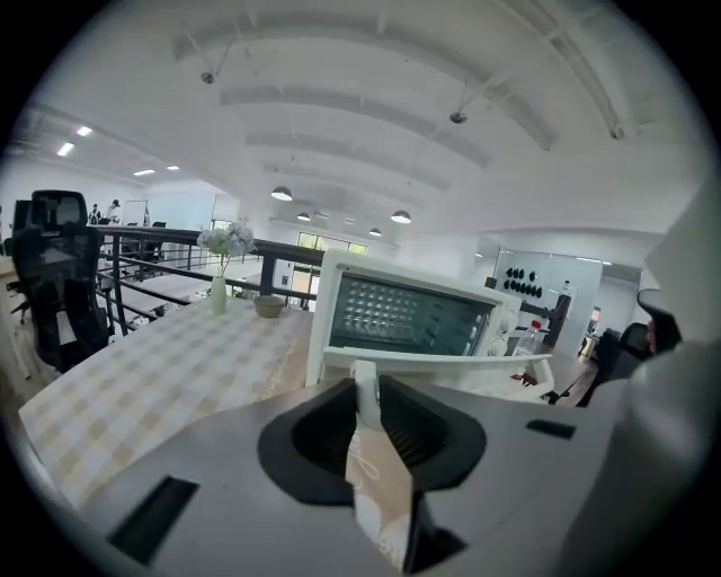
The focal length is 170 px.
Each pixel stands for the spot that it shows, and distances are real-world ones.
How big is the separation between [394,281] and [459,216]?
448.5 cm

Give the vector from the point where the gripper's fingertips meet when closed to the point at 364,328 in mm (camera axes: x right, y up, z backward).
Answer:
(-10, -67, -410)

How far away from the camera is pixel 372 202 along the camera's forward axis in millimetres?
5380

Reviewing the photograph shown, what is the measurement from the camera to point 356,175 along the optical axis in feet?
13.473

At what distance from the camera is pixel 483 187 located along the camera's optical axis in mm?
2915

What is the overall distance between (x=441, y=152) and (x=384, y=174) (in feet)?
5.114

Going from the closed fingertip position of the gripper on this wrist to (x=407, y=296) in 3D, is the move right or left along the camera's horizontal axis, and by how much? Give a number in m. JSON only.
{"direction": "right", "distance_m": 0.124}

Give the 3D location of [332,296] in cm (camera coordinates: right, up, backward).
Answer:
(-4.5, -1.0, -23.4)

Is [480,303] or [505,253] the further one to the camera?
[505,253]

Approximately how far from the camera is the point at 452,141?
2316 millimetres

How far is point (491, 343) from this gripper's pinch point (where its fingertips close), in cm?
33.2

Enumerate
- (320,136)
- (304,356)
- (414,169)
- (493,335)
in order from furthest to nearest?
(414,169), (320,136), (304,356), (493,335)

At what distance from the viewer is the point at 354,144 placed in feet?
9.948

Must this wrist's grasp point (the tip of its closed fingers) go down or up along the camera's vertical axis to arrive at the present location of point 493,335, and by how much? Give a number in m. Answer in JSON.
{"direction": "down", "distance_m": 0.042}

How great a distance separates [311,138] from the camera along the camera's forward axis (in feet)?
9.510

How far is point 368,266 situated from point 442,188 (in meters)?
4.976

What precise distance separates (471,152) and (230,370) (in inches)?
166.33

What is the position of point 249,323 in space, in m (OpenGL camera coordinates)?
(-0.371, -0.110, -0.479)

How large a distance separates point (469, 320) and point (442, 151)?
386.7 centimetres

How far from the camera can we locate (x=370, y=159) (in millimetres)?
3440

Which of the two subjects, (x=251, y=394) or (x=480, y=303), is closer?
(x=251, y=394)

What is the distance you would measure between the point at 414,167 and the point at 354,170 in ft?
5.061

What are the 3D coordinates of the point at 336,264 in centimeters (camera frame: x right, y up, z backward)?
(-3.9, 3.4, -22.4)

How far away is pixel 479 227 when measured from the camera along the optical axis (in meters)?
3.084

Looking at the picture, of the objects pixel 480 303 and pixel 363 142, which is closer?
pixel 480 303

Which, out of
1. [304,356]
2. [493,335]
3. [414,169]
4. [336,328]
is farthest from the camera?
[414,169]

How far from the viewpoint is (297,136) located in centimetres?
285.6
